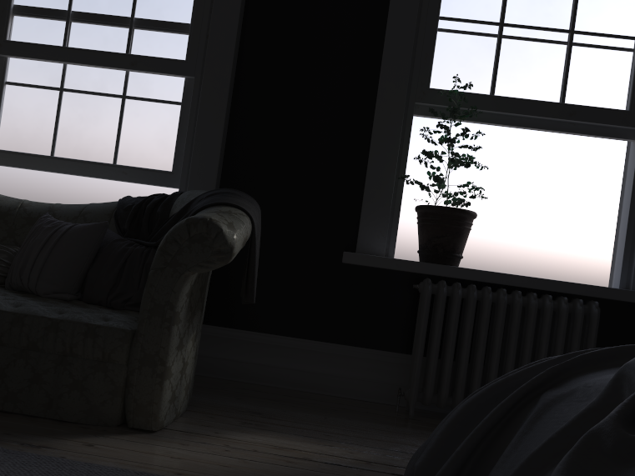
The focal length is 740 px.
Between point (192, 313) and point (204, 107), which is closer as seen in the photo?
point (192, 313)

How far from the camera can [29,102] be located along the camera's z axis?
486cm

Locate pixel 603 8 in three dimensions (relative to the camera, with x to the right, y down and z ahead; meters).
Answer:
(1.76, -1.41, 4.69)

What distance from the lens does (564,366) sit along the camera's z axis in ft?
6.59

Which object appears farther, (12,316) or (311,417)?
(311,417)

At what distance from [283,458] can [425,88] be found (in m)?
2.61

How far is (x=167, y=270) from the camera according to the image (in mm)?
3106

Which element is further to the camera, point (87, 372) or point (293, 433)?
point (293, 433)

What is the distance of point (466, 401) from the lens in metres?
2.14

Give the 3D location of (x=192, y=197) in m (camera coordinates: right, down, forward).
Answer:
(-0.67, -0.21, 3.91)

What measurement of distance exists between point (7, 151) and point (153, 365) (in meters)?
2.47

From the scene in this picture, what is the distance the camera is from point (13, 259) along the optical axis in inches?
153

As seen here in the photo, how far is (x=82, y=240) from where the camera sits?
3.75m

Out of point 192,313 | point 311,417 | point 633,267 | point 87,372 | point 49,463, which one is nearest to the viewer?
point 49,463

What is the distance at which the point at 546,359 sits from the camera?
227cm

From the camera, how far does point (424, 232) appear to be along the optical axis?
449 cm

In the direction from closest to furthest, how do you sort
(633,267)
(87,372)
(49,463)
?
(49,463) < (87,372) < (633,267)

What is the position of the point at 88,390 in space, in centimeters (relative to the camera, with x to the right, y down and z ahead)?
(-97, 65, 309)

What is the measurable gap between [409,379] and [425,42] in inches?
82.4

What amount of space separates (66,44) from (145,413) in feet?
9.22

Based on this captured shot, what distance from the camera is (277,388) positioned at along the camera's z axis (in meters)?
4.67

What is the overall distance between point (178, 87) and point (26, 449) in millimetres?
2840

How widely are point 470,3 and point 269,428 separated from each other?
2.92m
